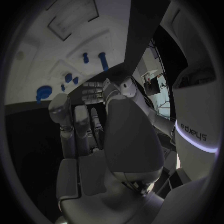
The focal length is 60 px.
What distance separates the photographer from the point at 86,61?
0.418 feet

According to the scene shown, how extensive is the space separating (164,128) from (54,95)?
0.687m

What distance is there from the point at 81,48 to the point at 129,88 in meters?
0.269

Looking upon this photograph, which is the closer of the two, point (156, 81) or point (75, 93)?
point (75, 93)

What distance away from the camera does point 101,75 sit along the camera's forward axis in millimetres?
284

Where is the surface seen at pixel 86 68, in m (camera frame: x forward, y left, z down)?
(0.180, 0.080, -0.116)

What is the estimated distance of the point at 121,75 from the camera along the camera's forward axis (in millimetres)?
394

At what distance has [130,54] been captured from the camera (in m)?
0.208

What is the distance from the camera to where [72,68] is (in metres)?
0.148

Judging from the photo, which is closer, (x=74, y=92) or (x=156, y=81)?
(x=74, y=92)

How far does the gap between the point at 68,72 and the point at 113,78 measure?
28.8 centimetres

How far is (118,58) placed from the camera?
0.204 meters

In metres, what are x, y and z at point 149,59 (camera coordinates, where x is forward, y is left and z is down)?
(1.157, -0.974, -1.029)

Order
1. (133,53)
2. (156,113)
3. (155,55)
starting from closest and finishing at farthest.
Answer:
(133,53) < (156,113) < (155,55)

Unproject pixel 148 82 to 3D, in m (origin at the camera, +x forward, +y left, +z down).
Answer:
(1.422, -1.018, -0.627)

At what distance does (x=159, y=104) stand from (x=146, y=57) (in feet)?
9.611

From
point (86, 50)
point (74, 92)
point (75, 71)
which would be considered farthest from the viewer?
point (74, 92)

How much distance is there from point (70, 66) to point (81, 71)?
0.049m

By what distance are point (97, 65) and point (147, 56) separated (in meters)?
1.617

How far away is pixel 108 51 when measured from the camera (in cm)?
15.1

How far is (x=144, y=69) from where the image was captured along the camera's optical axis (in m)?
1.214

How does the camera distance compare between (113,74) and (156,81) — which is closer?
(113,74)

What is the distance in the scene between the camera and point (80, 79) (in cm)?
22.6
